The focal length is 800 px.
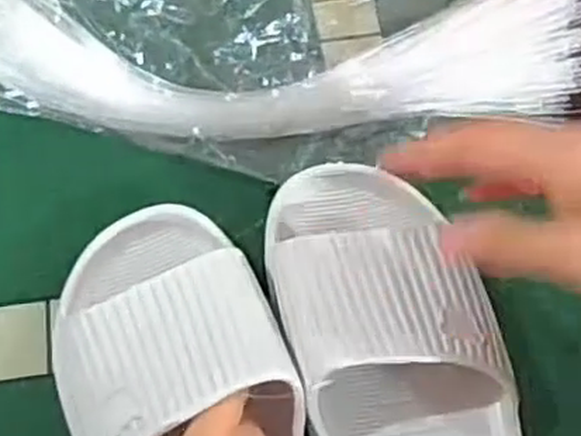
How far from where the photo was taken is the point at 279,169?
1.478ft

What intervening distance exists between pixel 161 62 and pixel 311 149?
10.0 cm

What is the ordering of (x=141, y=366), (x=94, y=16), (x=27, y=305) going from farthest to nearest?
(x=94, y=16) > (x=27, y=305) > (x=141, y=366)

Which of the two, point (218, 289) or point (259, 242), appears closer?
point (218, 289)

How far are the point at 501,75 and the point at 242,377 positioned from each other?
0.758 feet

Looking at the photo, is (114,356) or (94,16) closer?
(114,356)

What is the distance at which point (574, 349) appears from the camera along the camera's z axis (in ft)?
1.348

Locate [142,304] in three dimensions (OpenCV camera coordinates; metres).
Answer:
(-0.070, 0.040, 0.374)

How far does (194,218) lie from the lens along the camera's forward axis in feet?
1.374

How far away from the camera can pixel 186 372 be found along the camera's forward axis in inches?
13.70

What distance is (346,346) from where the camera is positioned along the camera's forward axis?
1.188ft

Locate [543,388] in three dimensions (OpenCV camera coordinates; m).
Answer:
(0.125, 0.084, 0.409)

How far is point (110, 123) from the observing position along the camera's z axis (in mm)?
443

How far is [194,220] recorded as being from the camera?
0.418 meters

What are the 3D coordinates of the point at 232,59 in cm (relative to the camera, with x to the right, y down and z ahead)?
(-3.3, -9.0, 45.1)

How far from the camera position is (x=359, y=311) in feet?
1.223

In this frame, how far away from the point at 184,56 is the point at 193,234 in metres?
0.110

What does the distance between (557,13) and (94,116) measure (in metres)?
0.265

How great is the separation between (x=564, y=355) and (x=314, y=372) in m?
0.138

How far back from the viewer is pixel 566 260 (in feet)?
1.026

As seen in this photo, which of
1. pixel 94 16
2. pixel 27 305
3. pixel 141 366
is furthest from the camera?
pixel 94 16

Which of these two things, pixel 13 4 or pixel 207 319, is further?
pixel 13 4

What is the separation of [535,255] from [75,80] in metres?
0.270
